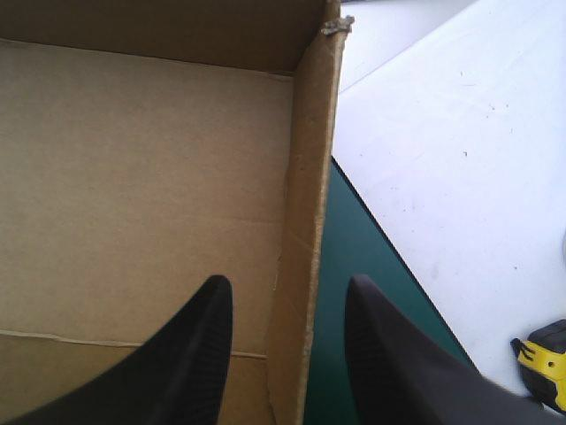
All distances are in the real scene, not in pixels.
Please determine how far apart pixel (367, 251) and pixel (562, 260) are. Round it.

approximately 0.13 m

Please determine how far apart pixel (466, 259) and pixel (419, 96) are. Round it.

approximately 0.11 m

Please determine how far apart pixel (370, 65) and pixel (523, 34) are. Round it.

approximately 0.10 m

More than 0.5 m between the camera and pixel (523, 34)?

no

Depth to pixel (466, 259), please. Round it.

approximately 0.29 m

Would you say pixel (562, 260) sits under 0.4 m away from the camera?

yes

